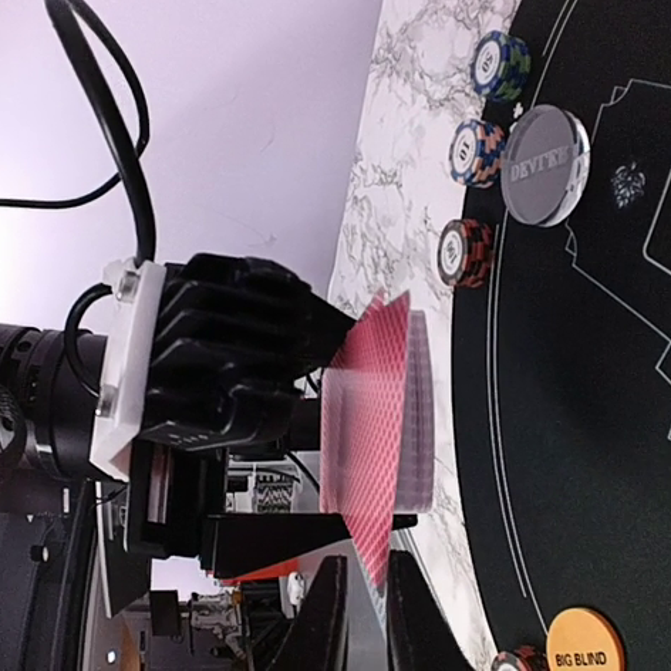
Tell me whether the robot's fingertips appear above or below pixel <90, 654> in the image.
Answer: In the image, the robot's fingertips are above pixel <90, 654>.
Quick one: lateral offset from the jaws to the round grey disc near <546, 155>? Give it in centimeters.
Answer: From here, 8.7cm right.
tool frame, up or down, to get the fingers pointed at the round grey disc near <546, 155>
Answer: Move the gripper up.
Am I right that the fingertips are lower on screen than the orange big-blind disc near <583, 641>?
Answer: No.
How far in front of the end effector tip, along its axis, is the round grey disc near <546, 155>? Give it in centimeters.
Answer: I'd say 16.4cm.
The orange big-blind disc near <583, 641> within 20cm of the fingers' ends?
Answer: Yes.
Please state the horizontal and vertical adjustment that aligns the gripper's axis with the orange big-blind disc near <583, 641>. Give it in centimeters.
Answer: Move 9.4cm right and 10.7cm down.
